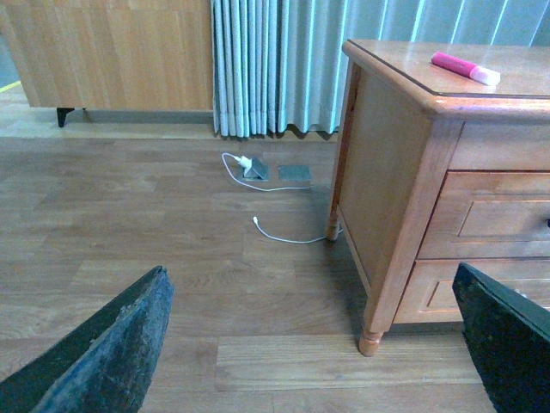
Input: how much do we shift the wrist sideways to center the fingers on the pink marker
Output: Right 9.4 in
Input: Tell me the along-axis distance from the gripper's tips to the pink marker.
Output: Roughly 14.3 in
